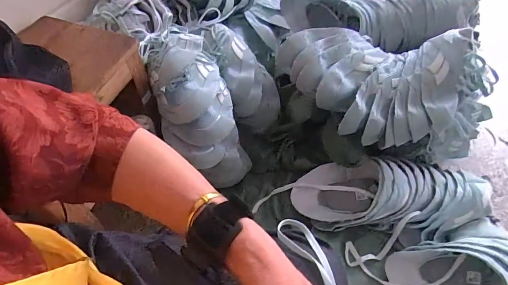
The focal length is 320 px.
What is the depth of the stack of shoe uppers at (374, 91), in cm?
72.1
